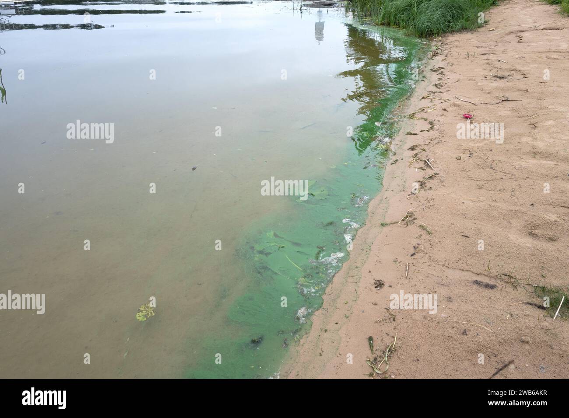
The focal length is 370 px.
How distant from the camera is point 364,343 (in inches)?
80.8

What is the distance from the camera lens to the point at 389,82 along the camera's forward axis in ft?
20.9

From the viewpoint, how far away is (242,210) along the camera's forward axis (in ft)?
10.9

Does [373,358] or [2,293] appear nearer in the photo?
[373,358]

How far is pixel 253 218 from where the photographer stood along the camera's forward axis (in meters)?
3.23

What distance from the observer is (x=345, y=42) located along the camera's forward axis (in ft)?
29.2

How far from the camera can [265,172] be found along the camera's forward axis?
12.6 ft

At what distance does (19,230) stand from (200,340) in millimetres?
2025

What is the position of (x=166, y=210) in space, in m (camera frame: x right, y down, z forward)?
(-1.06, 0.01, 3.34)

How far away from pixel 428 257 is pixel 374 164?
164 centimetres

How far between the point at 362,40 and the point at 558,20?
13.0ft

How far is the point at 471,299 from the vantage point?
216 cm

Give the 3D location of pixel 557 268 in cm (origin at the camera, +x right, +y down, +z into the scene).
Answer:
(165, 36, 223)

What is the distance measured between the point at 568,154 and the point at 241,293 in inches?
122

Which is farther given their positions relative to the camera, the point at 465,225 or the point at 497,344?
the point at 465,225

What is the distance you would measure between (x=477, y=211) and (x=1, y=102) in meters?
6.38

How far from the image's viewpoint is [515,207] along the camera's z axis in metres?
2.80

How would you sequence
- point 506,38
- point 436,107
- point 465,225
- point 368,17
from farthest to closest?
point 368,17 > point 506,38 > point 436,107 > point 465,225

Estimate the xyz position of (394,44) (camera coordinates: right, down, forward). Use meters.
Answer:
(2.59, -3.88, 8.70)

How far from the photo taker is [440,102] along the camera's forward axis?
5.05 m

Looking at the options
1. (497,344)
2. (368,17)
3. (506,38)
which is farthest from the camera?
(368,17)

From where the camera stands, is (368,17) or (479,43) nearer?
(479,43)

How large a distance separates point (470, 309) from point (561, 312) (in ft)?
1.43
